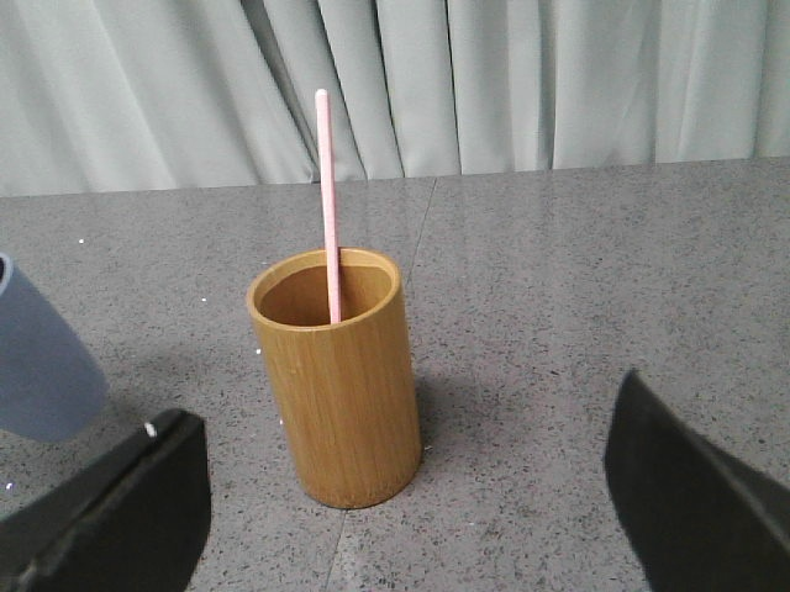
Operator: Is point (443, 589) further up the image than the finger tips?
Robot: No
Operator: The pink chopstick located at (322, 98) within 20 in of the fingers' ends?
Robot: Yes
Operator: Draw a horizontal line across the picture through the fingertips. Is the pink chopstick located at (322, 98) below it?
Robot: No
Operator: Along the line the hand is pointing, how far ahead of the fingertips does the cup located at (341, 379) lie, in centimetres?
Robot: 16.9 cm
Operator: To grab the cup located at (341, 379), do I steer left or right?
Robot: Left
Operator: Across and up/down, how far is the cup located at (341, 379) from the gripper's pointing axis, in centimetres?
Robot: Left: 2.9 cm / down: 8.1 cm
